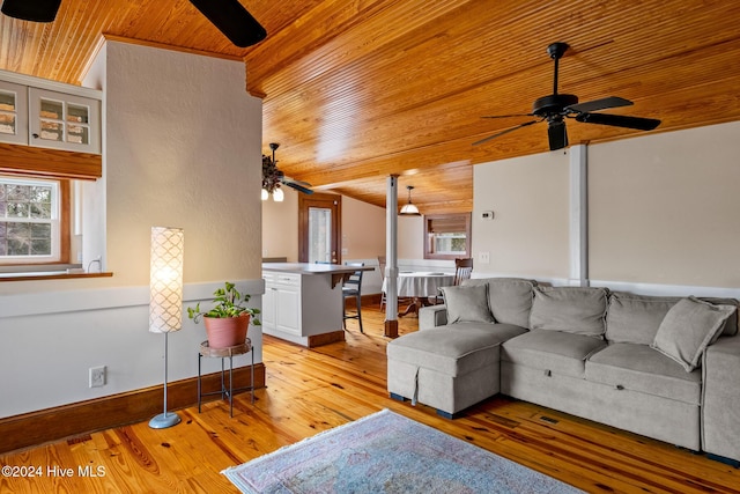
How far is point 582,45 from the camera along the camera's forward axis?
286cm

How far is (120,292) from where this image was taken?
9.71 feet

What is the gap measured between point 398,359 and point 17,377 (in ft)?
8.11

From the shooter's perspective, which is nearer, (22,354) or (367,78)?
(22,354)

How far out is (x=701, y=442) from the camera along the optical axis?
2539 millimetres

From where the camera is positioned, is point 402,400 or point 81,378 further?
point 402,400

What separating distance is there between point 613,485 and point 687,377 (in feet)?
2.77

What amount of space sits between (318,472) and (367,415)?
2.68 feet

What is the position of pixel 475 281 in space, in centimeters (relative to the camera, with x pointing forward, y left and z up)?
(451, -109, -36)

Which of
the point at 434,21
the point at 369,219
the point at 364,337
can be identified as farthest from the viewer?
the point at 369,219

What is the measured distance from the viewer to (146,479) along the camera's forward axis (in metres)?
2.29

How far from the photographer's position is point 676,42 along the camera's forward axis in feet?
8.95

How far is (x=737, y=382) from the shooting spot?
2.41 metres

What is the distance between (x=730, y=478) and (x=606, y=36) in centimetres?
262

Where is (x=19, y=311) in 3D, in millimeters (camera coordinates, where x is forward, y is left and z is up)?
(2600, 2094, -386)

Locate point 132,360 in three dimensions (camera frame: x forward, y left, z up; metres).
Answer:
(3.03, 1.65, -0.79)

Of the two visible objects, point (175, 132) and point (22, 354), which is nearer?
point (22, 354)

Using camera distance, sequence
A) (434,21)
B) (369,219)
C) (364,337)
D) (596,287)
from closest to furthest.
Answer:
(434,21) < (596,287) < (364,337) < (369,219)

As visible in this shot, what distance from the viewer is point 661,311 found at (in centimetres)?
319

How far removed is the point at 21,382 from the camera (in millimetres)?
2639

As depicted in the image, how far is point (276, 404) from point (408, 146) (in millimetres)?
3243

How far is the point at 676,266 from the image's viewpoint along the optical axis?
3.58 m

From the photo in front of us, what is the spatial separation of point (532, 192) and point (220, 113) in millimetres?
3079
